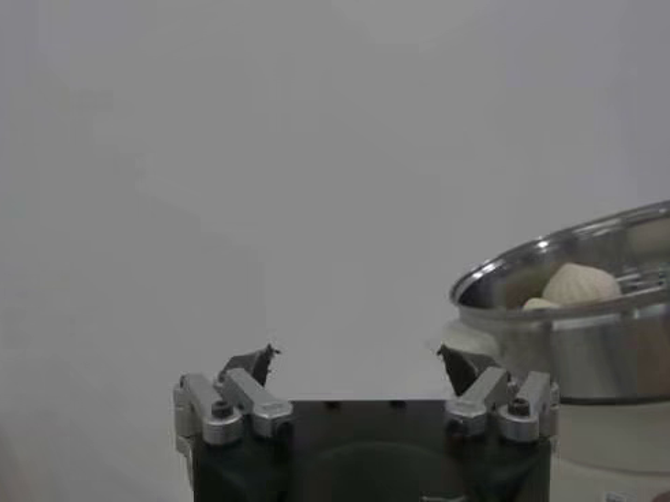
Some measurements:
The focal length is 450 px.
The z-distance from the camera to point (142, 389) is 25.0 inches.
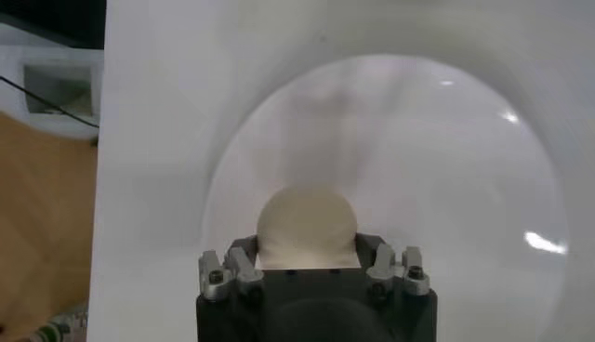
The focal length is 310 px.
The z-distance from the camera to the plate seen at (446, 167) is 11.3 inches.
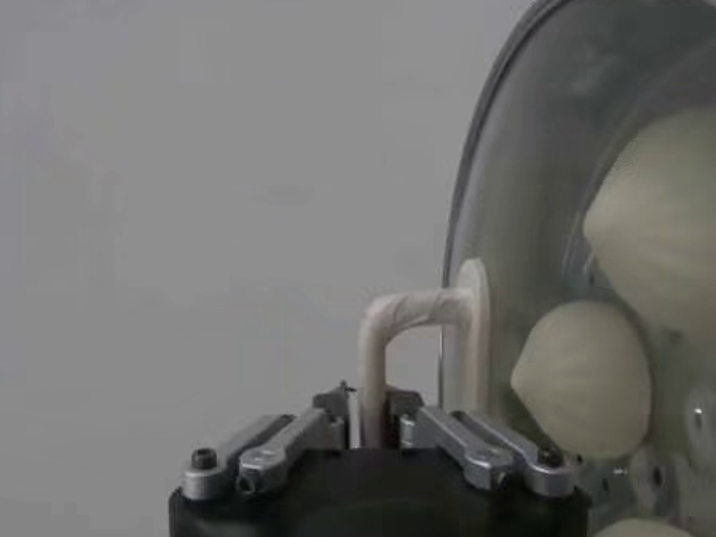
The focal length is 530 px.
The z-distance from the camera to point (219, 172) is 19.3 inches.
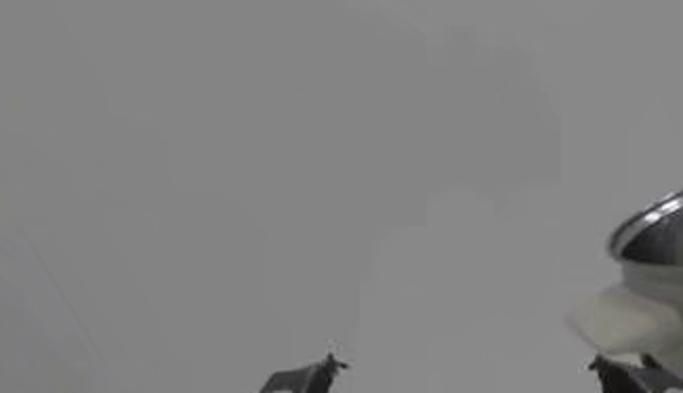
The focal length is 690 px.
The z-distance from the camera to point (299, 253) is 25.5 inches.
